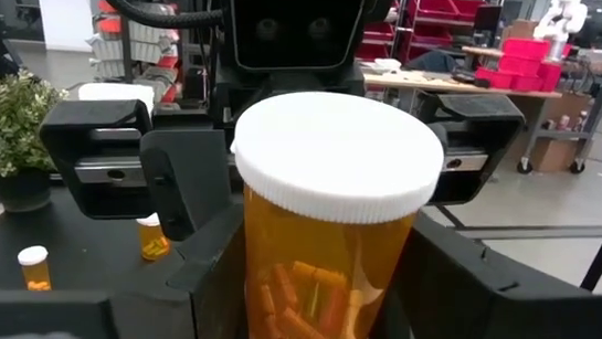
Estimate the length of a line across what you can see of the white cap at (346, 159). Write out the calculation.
Real size ~ 4.2 cm
Edge pixels: (234, 140), (439, 175)
Apparent size = sqrt((439 - 234)**2 + (175 - 140)**2) = 208 px
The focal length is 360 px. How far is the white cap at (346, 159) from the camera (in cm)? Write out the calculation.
Depth = focal length * real size / apparent size = 360 * 4.2 / 208 = 7.3 cm
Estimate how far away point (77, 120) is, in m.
0.12
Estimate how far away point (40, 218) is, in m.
0.57
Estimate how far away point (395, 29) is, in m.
4.65
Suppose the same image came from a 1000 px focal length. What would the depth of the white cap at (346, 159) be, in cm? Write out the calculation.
Depth = focal length * real size / apparent size = 1000 * 4.2 / 208 = 20.2 cm
